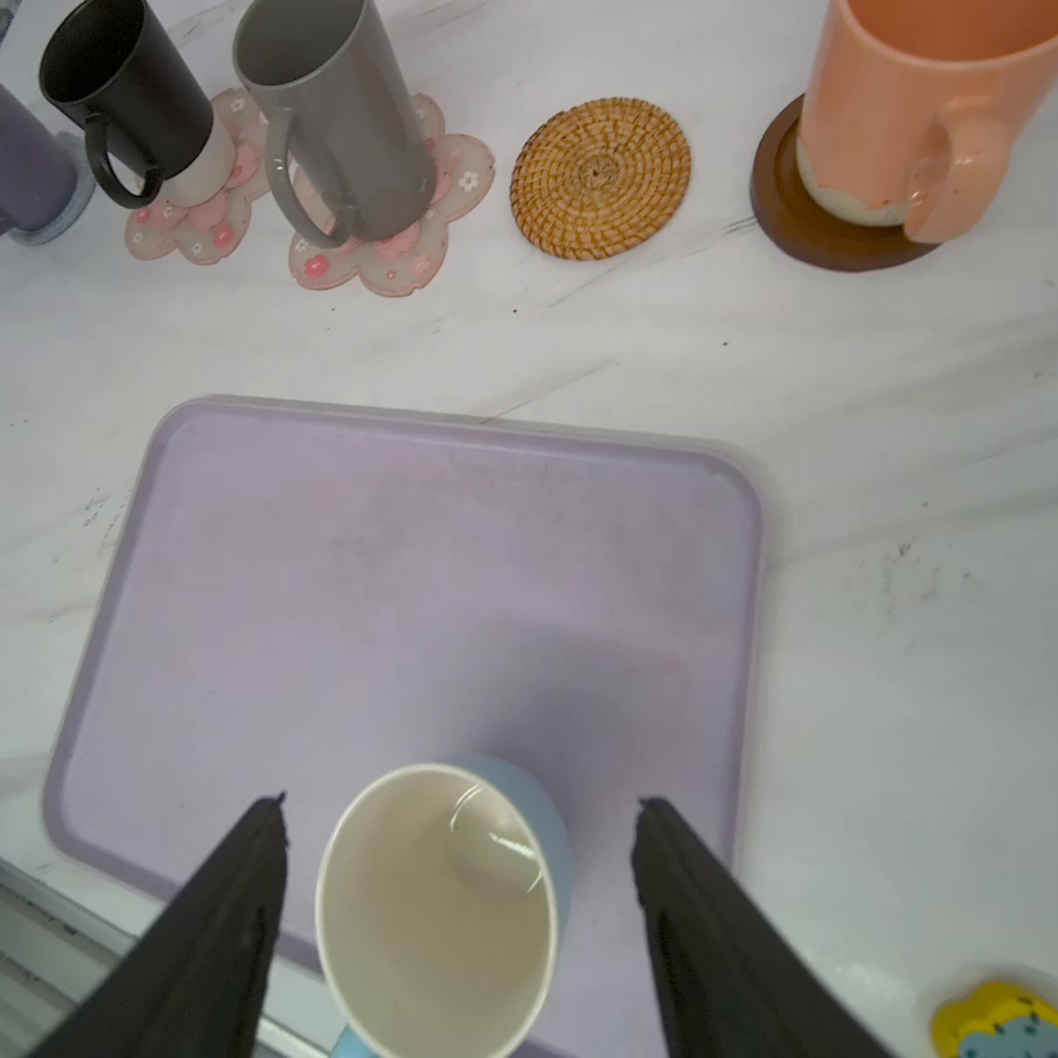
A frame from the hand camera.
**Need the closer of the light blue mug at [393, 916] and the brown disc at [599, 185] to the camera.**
The light blue mug

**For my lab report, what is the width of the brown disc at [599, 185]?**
10.8 centimetres

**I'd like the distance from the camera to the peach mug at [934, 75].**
21.6 centimetres

